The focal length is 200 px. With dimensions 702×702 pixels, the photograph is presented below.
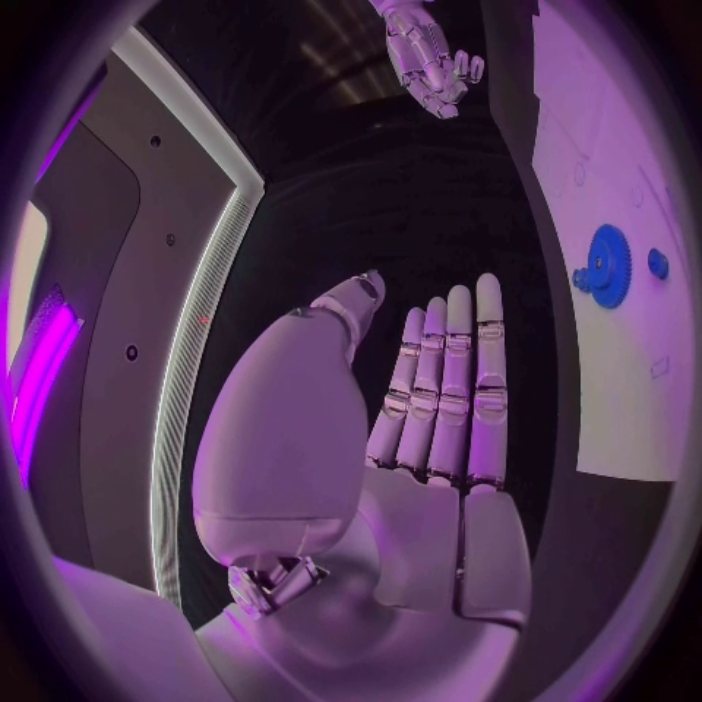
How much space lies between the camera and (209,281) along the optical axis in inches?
52.20

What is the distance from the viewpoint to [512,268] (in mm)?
588

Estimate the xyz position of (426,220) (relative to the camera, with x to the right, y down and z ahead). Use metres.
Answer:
(0.320, -0.469, 0.770)

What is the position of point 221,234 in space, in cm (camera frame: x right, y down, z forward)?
(-112.0, -80.2, 135.3)

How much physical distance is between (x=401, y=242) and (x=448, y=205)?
10.40 inches

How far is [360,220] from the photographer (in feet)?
3.01

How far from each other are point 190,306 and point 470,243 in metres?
1.85

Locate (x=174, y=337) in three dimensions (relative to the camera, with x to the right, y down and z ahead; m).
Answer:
(-1.390, -0.098, 1.170)

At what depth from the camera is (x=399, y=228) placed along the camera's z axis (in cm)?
81.6

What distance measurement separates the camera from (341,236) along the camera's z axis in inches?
37.35

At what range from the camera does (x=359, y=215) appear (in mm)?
928

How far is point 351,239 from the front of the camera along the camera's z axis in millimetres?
917

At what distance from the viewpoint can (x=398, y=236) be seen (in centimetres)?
81.2

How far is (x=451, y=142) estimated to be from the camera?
77.6 cm

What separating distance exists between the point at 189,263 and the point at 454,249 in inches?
71.28
